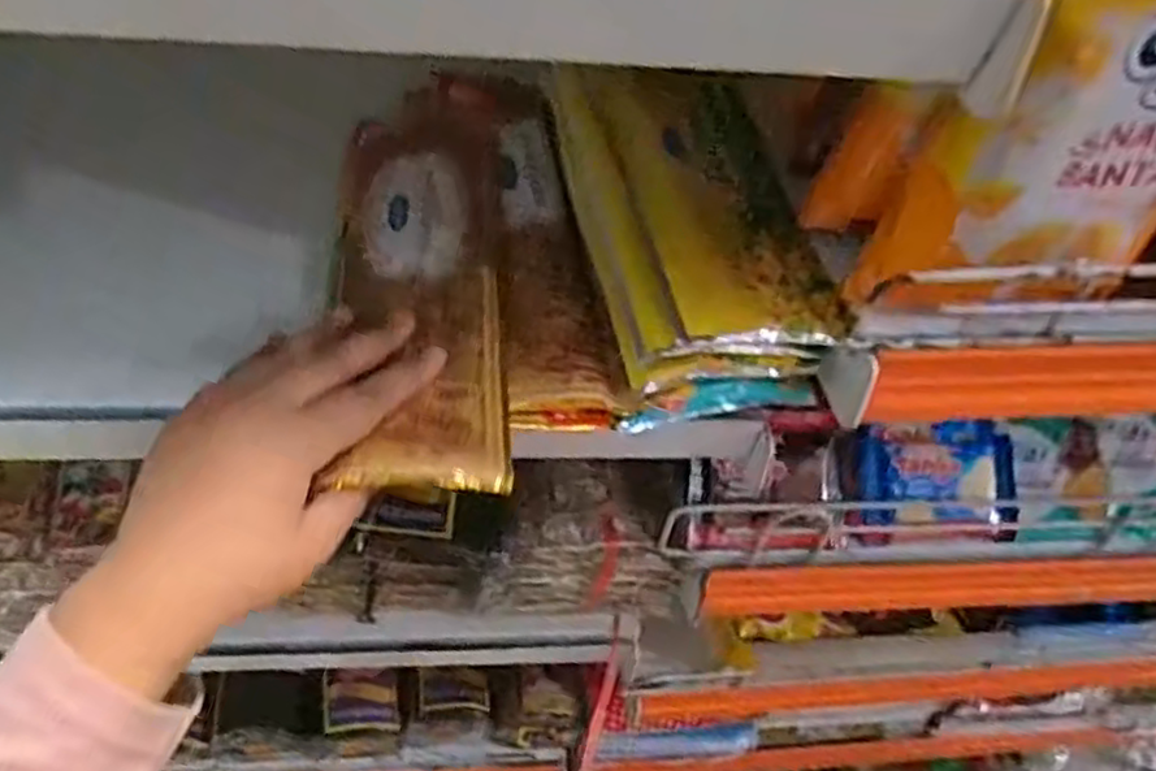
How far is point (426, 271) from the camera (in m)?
0.420
